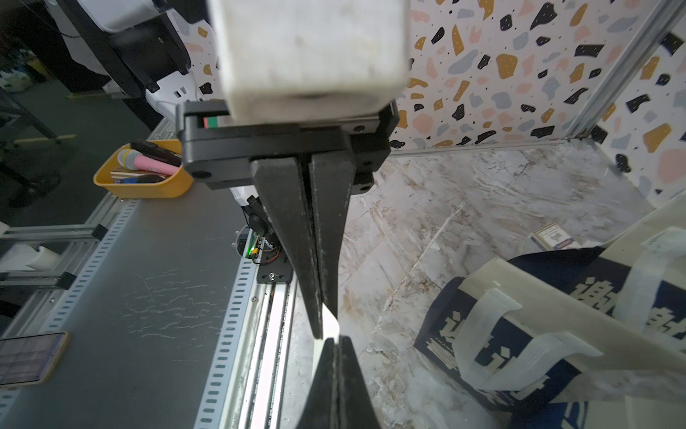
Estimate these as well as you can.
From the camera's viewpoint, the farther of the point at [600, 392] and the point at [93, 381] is the point at [93, 381].
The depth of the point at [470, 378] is 27.2 cm.
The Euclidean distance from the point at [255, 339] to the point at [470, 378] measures 33.3 cm.
